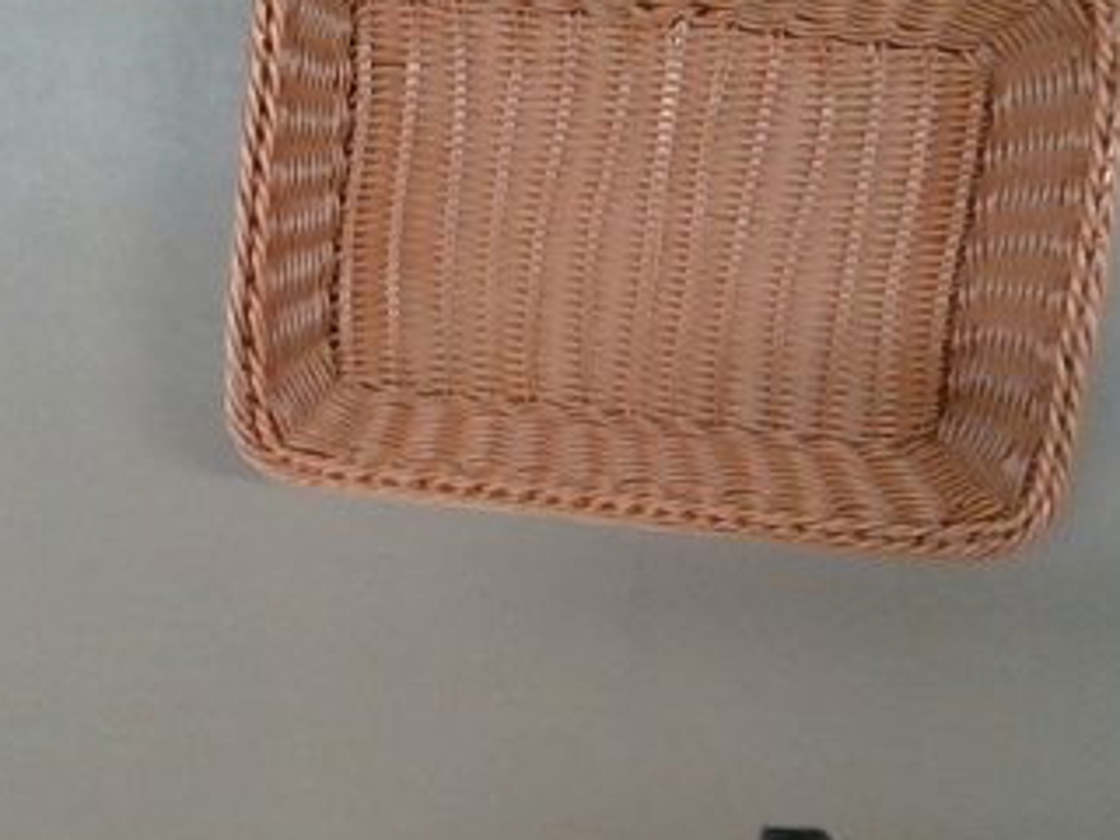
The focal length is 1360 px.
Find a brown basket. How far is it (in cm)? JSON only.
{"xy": [670, 215], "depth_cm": 59.8}
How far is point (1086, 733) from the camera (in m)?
0.63
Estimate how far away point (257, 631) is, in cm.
63.3
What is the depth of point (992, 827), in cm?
63.9
